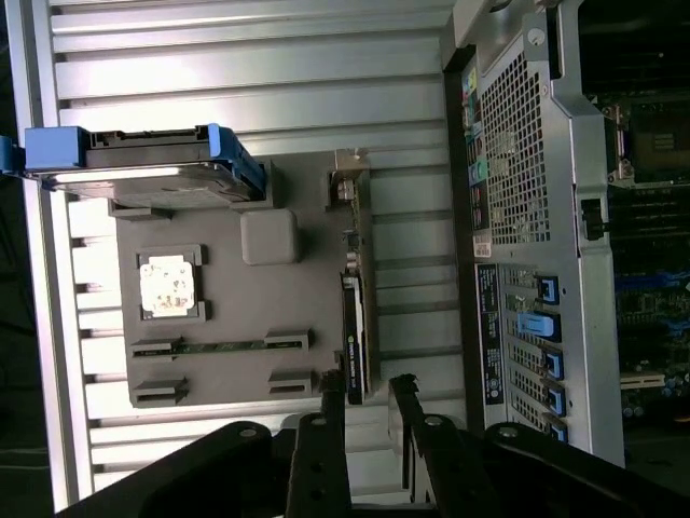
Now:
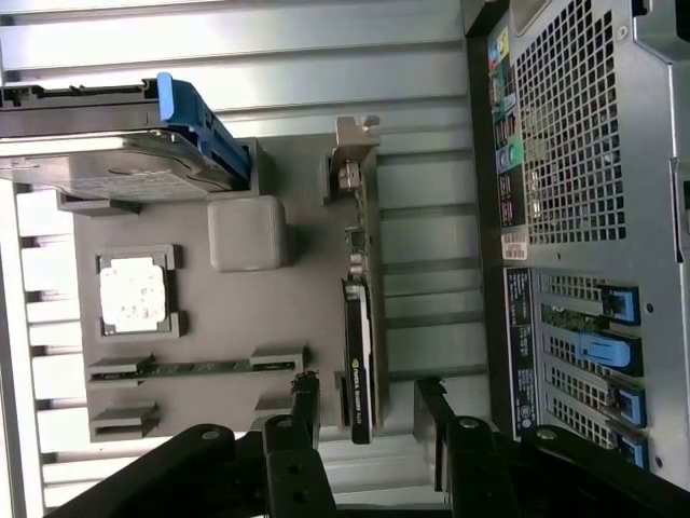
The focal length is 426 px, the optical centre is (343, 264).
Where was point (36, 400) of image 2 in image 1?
[84, 375]
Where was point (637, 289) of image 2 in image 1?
[557, 278]
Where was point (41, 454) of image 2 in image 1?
[88, 420]
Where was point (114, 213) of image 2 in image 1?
[152, 218]
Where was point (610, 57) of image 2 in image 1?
[538, 106]
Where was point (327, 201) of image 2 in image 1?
[328, 208]
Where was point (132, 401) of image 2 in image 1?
[166, 375]
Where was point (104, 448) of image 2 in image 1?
[141, 415]
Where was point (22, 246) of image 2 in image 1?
[72, 246]
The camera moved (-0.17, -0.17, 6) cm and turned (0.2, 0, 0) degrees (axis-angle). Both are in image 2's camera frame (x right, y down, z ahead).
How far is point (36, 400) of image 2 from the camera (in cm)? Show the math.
Same point in image 1: (84, 375)
Lens distortion: small
With the camera's turn undone = (84, 375) rotated by (-0.2, 0, 0) degrees = (84, 377)
Shift in x = 84 − 36 = 48 px
Pixels from centre = 84 − 343 = -259 px
Depth = (focal length × move right − pixels from centre × move ahead) / shift = (426 × (-0.17) − (-259) × 6) / 48 = (-72.42 − (-1554)) / 48 = 1481.58 / 48 = 30.9 cm
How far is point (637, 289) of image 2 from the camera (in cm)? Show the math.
Same point in image 1: (557, 278)
Lens distortion: small
With the camera's turn undone = (557, 278) rotated by (-0.2, 0, 0) degrees = (557, 279)
Shift in x = 557 − 637 = -80 px
Pixels from centre = 557 − 343 = 214 px
Depth = (focal length × move right − pixels from centre × move ahead) / shift = (426 × (-0.17) − 214 × 6) / (-80) = (-72.42 − 1284) / (-80) = -1356.42 / (-80) = 17.0 cm
